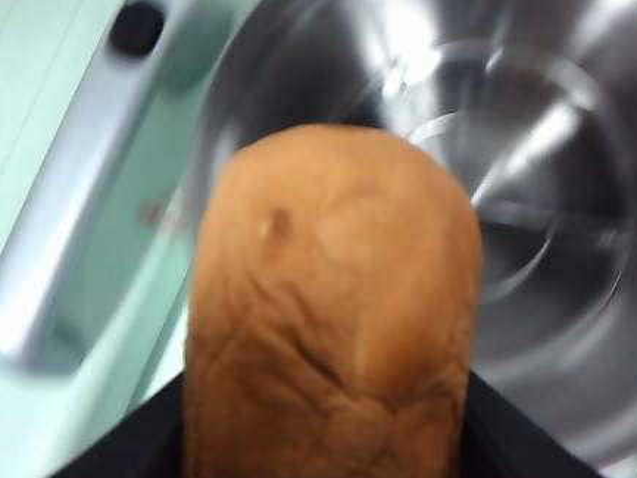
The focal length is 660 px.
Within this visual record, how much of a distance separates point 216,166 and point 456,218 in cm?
9.6

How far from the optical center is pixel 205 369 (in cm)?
9.4

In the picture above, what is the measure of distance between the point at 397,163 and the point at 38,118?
18.8 cm

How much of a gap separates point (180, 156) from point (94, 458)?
0.534 ft

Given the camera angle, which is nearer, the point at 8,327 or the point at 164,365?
the point at 8,327

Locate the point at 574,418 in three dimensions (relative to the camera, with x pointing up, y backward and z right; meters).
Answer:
(-0.047, -0.177, 0.067)

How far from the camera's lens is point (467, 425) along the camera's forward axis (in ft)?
0.316

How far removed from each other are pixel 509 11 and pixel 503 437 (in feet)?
0.465

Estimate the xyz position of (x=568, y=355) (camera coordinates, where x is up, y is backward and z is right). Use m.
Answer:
(-0.034, -0.195, 0.073)

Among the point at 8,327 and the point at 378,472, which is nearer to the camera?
the point at 378,472

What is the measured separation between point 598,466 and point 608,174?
0.089 meters

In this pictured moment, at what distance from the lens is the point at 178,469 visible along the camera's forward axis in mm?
99

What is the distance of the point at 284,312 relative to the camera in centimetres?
9.0

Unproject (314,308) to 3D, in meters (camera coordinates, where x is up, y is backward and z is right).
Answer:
(-0.009, -0.089, -0.001)

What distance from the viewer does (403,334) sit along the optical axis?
0.088m

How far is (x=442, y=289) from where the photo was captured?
0.091 meters

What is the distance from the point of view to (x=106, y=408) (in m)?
0.250

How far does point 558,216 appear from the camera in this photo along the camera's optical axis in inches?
8.61

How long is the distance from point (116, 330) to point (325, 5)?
0.445 ft

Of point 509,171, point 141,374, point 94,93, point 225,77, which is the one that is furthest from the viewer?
point 141,374

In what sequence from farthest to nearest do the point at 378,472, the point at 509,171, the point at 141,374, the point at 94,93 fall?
the point at 141,374
the point at 509,171
the point at 94,93
the point at 378,472

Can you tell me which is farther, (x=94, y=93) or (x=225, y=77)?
(x=94, y=93)

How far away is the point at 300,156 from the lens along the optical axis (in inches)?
3.81
